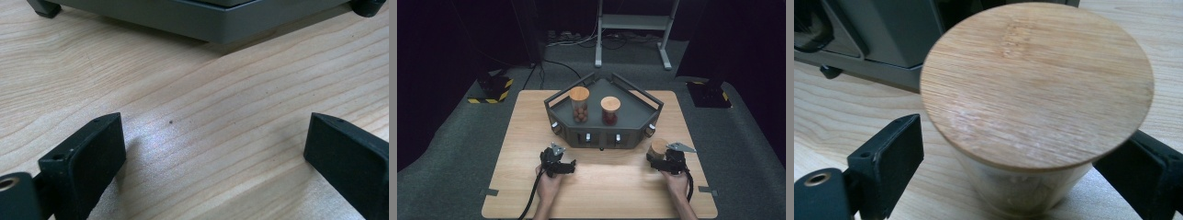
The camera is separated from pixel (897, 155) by 7.3cm.
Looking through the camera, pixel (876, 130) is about 16.2cm away.
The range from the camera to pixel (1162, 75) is 16.0cm.
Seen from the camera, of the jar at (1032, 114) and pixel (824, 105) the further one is pixel (824, 105).
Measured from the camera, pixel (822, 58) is 17.5cm away.
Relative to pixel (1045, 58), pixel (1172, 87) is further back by 9.2cm.
